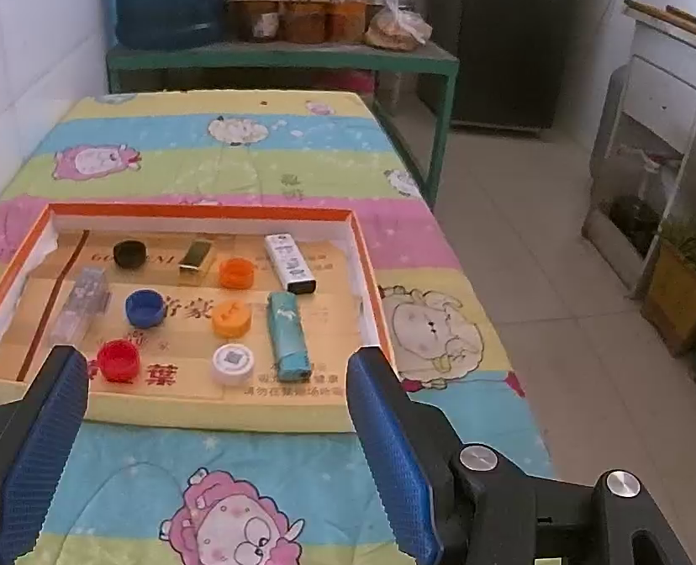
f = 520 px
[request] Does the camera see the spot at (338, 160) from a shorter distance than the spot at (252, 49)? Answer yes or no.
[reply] yes
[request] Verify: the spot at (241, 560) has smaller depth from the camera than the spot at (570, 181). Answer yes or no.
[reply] yes
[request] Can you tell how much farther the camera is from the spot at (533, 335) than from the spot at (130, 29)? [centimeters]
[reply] 24.5 centimeters
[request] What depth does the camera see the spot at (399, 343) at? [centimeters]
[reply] 40.8 centimeters
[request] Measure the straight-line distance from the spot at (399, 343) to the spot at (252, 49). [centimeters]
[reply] 88.3 centimeters
